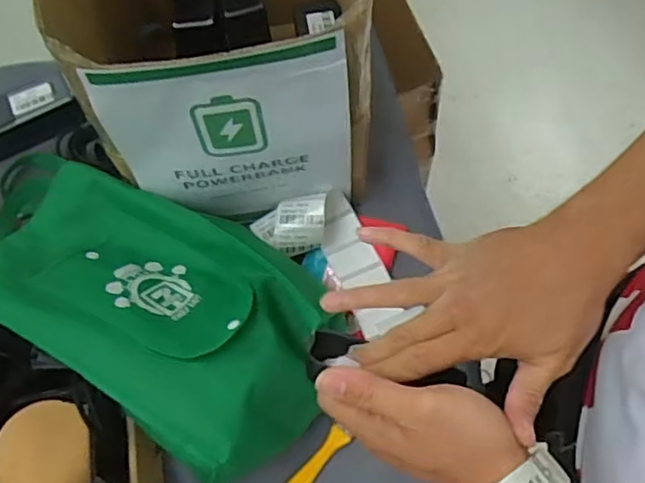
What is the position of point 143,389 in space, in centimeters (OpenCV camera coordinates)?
(-14.4, 12.0, 49.0)

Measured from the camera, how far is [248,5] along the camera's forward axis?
667mm

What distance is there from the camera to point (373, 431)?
0.368 metres

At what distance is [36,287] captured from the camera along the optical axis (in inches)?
21.19

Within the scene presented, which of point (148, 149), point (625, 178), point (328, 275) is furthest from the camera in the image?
point (328, 275)

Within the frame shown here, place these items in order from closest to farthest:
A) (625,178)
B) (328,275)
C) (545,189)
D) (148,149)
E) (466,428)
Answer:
(466,428)
(625,178)
(148,149)
(328,275)
(545,189)

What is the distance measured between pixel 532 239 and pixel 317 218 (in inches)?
11.17

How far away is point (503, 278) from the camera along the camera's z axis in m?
0.385

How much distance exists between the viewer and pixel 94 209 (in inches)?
23.68

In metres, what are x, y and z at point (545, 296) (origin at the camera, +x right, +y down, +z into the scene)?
(0.139, 0.034, 0.378)

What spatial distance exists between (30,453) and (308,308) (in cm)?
26.7

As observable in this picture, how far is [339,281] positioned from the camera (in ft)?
2.144

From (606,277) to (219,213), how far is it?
0.434 m

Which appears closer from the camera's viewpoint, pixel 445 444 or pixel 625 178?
pixel 445 444

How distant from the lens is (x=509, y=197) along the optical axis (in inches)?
53.43

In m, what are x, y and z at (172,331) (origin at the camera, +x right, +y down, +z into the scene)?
(-0.131, 0.078, 0.531)

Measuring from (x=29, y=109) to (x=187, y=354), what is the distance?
16.49 inches

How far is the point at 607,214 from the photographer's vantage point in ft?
1.240

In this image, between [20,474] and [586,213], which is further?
[20,474]

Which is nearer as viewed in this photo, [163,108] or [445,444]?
[445,444]

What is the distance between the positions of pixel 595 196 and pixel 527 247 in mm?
53

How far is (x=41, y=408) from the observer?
528 millimetres
